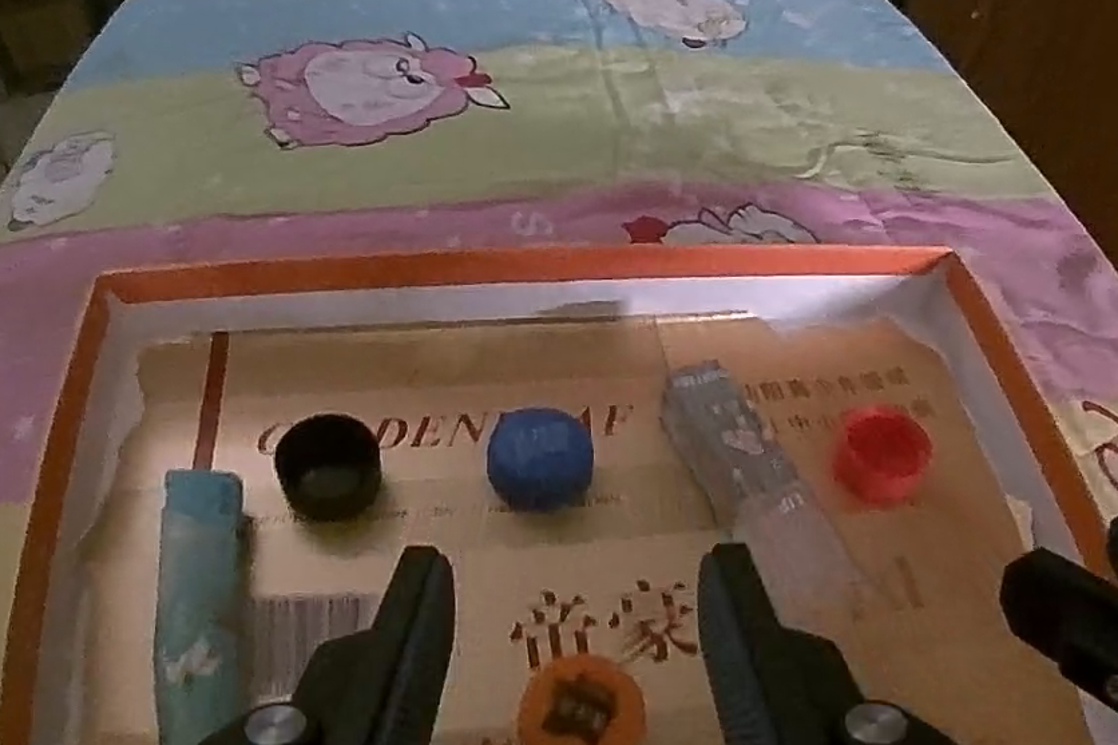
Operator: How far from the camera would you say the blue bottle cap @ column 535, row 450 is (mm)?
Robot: The camera is 227 millimeters from the blue bottle cap @ column 535, row 450.
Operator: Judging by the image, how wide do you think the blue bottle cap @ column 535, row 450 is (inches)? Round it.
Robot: 1 inch wide.
